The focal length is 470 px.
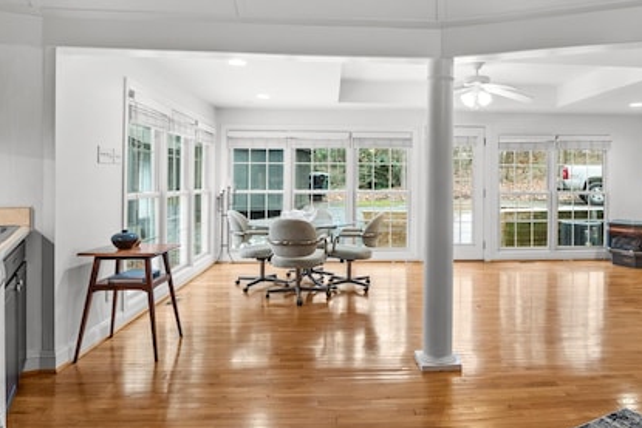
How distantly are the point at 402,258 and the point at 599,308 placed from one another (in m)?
3.05

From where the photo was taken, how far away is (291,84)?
503 cm

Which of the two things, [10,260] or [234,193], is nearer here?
[10,260]

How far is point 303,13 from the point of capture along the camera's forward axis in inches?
112

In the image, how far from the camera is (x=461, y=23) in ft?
9.26

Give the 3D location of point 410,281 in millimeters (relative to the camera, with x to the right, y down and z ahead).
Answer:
(1095, 813, 5618)

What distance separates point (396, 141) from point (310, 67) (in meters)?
2.98

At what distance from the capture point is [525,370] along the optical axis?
2999 mm

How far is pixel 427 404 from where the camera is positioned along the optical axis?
2.60 meters

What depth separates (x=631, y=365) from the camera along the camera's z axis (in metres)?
3.03

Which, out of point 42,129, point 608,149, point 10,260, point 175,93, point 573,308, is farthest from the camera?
point 608,149

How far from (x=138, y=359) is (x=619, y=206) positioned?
6.97 m

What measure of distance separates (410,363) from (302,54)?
2.14m

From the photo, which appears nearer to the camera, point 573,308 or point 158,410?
point 158,410

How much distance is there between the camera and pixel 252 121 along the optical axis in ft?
22.7

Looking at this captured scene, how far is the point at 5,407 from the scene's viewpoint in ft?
7.77

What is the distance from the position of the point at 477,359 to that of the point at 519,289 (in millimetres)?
2297

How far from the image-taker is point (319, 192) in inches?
278

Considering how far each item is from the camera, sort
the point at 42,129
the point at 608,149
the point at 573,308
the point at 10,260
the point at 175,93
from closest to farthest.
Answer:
1. the point at 10,260
2. the point at 42,129
3. the point at 573,308
4. the point at 175,93
5. the point at 608,149

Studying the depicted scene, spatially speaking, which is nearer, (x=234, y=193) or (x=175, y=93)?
(x=175, y=93)

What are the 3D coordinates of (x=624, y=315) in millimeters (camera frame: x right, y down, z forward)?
(2788, 937, 4115)

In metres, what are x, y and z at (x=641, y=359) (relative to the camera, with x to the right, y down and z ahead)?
(2.24, 1.01, 3.13)

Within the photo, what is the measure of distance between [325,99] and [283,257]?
234cm
